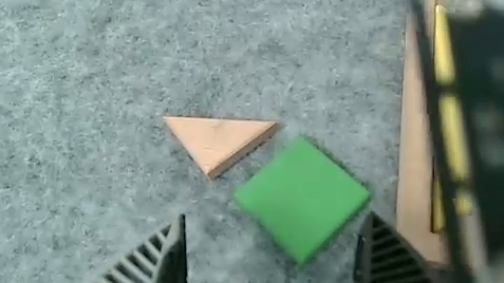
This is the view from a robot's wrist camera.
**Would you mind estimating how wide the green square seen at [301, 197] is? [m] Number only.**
0.03

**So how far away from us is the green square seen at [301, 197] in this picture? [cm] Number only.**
17

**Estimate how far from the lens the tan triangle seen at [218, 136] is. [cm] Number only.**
19

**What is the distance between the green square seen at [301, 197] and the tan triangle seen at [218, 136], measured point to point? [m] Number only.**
0.04

